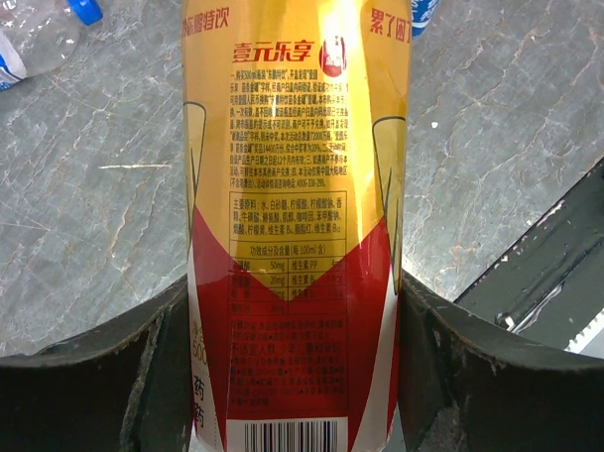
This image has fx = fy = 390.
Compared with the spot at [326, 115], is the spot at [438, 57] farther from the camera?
yes
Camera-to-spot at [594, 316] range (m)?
0.405 metres
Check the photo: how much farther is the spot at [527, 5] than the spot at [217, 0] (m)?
0.341 metres
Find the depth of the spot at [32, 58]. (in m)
0.375 metres
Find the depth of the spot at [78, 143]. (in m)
0.376 metres
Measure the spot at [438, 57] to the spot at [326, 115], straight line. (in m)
0.386 metres
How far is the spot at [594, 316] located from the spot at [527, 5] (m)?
0.350 metres
